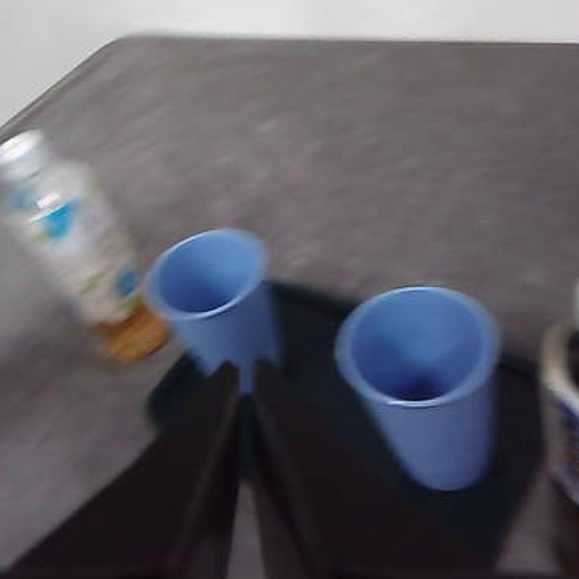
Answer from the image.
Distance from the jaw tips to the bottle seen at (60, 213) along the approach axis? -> 338 mm
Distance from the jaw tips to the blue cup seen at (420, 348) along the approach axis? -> 267 mm
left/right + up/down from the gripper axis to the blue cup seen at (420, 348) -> 110 mm to the right / 160 mm down
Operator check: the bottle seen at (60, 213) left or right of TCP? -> left
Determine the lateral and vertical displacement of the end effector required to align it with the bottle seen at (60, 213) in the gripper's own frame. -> 123 mm to the left / 98 mm down
